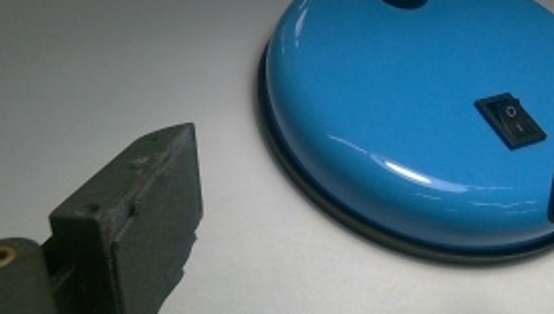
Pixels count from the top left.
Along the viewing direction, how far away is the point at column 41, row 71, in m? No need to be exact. 0.17 m
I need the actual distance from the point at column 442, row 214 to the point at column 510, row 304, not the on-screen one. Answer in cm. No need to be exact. 4 cm
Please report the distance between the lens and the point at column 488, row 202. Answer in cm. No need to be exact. 12 cm
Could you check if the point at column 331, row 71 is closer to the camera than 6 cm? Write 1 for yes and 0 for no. 0
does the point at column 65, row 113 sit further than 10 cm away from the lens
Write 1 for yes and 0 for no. 1
